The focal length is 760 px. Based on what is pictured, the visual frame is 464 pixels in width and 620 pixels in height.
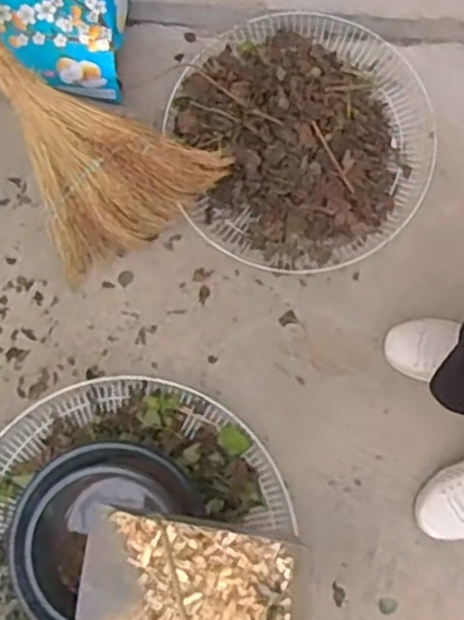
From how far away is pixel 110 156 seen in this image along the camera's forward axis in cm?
112.0

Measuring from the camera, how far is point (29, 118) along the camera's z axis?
1.08 metres

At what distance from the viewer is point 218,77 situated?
1.17m

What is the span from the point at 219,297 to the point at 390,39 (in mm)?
499

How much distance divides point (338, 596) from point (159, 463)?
31.7 cm

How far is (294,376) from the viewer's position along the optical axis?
117.2 centimetres

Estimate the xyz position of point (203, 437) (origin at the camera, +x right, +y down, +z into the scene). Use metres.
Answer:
(-0.042, 0.180, 1.148)

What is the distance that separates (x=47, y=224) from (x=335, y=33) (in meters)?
0.55

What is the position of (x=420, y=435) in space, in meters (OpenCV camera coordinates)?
(0.281, 0.182, 1.170)

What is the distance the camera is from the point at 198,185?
114.1 cm

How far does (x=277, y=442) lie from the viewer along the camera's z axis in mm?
1162

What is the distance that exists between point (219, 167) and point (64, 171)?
0.761 ft

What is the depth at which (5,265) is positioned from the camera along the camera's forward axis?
3.985 feet

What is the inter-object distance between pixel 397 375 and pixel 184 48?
625 millimetres

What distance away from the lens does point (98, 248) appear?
118.8cm

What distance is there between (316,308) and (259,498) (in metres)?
0.29

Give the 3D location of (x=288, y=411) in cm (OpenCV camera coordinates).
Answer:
(8.5, 14.7, 116.8)

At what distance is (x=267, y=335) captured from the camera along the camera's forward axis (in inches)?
46.55
